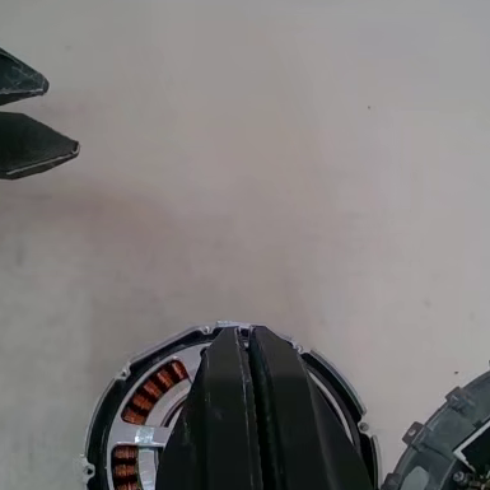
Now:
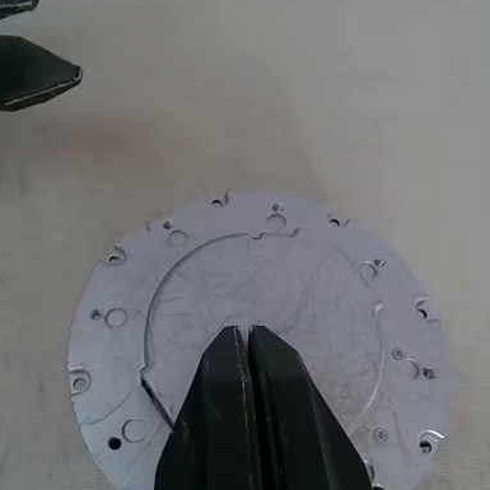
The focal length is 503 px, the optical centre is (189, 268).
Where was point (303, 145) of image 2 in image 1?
[276, 231]
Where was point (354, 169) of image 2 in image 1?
[320, 257]
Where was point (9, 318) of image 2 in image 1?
[3, 385]
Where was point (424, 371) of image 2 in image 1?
hidden
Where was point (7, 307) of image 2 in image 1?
[1, 374]
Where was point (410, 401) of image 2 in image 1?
out of view
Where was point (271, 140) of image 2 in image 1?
[248, 224]
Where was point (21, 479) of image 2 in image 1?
out of view
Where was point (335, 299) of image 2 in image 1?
hidden
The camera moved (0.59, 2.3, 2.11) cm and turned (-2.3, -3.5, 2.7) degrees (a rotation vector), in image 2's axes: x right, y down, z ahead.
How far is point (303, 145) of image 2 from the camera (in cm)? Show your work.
In image 1: (276, 231)
Lens distortion: small
With the camera's turn undone = (276, 231) rotated by (2.3, 3.5, -2.7) degrees = (306, 205)
Shift in y = 205 - 145 = 60 px
Pixels from centre = 205 - 268 = -63 px
Depth = (focal length · move down - pixels from centre · move ahead) / shift = (503 · 2.3 - (-63) · 2.11) / 60 = (1156.9 - (-132.93)) / 60 = 1289.83 / 60 = 21.5 cm
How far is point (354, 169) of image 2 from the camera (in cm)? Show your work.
In image 1: (320, 257)
Lens distortion: small
With the camera's turn undone = (320, 257) rotated by (2.3, 3.5, -2.7) degrees = (353, 229)
Shift in y = 229 - 169 = 60 px
Pixels from centre = 229 - 268 = -39 px
Depth = (focal length · move down - pixels from centre · move ahead) / shift = (503 · 2.3 - (-39) · 2.11) / 60 = (1156.9 - (-82.29)) / 60 = 1239.19 / 60 = 20.7 cm
